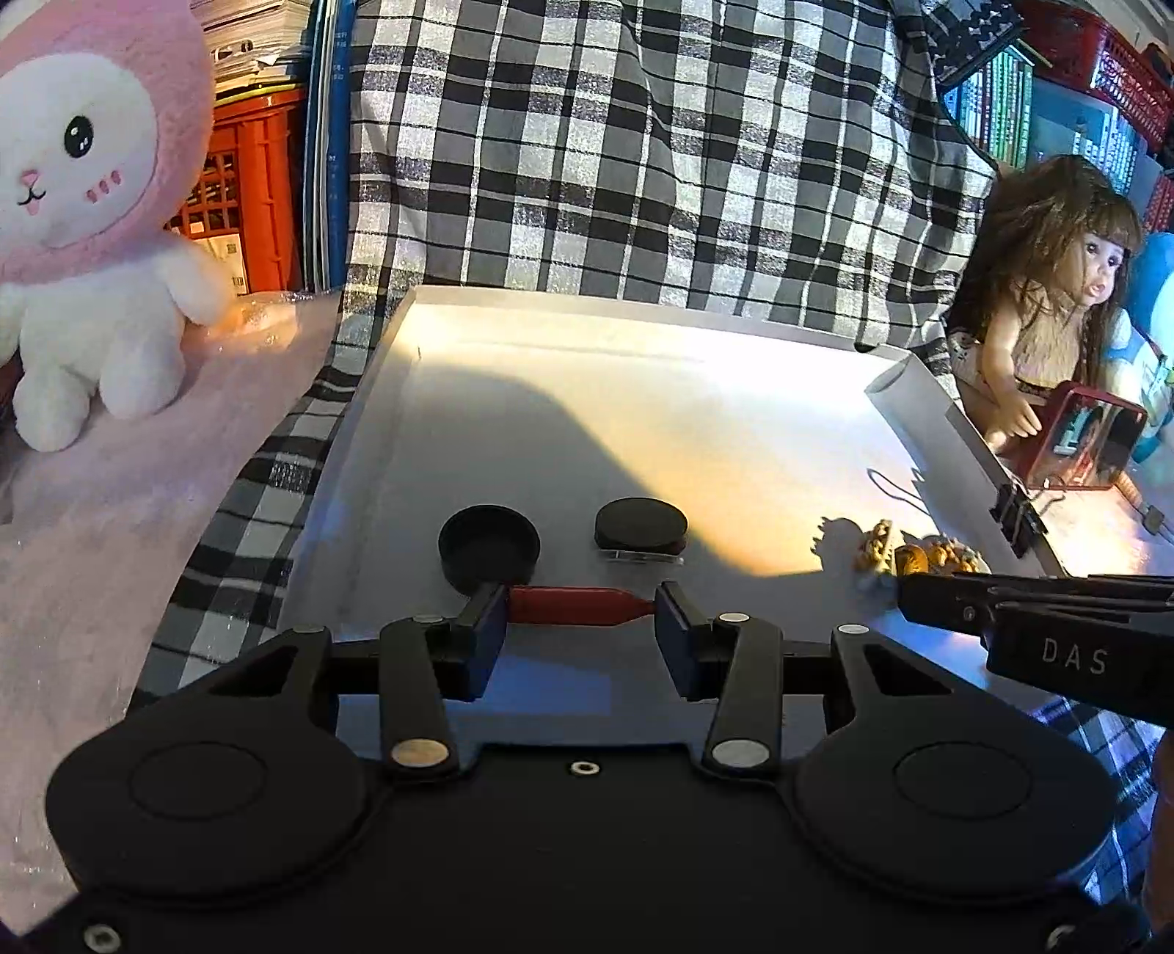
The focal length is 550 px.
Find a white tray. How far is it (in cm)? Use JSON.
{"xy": [660, 410], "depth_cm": 25.8}
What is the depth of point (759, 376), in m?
0.291
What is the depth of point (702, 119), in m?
0.253
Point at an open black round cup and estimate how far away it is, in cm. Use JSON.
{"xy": [487, 547], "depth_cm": 18.0}
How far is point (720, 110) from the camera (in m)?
0.251
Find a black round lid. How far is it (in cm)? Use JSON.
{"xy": [640, 525], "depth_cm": 19.8}
